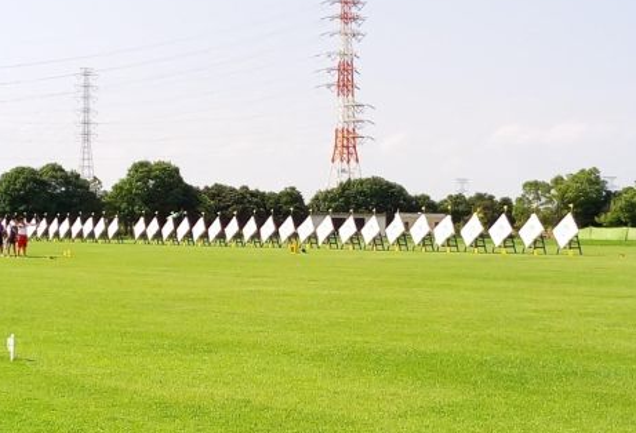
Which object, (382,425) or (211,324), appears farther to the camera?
(211,324)

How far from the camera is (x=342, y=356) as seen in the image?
13174 millimetres

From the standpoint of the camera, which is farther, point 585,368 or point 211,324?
point 211,324

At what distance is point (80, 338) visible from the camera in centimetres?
1487

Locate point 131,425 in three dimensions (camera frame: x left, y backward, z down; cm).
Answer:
(174, -889, 195)

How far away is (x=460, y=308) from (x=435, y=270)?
17.3 metres

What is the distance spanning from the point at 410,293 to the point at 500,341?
33.8ft

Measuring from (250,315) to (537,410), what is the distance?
32.3 ft

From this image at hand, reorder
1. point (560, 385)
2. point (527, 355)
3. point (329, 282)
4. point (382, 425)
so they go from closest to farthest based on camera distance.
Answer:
1. point (382, 425)
2. point (560, 385)
3. point (527, 355)
4. point (329, 282)

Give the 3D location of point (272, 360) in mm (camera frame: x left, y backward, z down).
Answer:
(605, -12731, 1917)

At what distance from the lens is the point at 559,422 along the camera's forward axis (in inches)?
358

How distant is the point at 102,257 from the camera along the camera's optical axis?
174 ft

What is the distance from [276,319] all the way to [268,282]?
459 inches

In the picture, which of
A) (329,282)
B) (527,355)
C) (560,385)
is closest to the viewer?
(560,385)

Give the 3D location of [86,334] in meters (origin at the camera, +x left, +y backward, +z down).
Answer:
(3.75, -15.43, 1.91)

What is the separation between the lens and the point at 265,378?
11.3m

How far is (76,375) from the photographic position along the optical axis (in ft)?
37.6

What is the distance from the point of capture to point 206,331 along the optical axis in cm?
1595

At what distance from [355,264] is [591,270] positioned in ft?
37.6

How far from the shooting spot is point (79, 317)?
18033 millimetres

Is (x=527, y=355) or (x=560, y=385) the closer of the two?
(x=560, y=385)

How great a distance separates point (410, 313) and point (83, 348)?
7.44 m

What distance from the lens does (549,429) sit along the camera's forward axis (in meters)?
8.79
